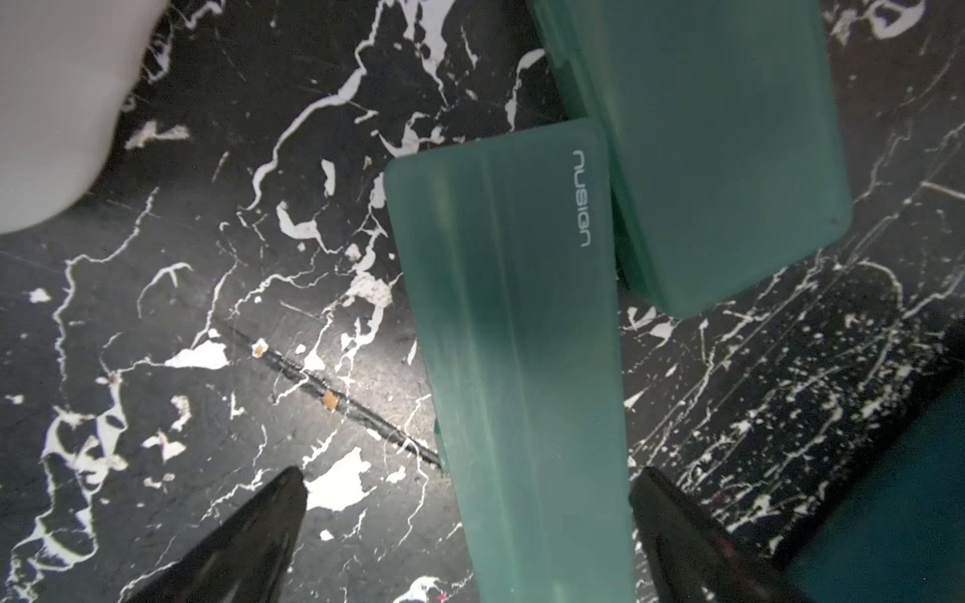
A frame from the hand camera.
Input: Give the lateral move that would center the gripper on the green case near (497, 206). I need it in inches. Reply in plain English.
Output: Looks like 0.3 inches right.
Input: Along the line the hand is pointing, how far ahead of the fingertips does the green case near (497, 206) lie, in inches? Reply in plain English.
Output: 1.5 inches.
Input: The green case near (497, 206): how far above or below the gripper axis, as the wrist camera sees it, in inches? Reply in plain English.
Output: Shift 2.6 inches up to line up.
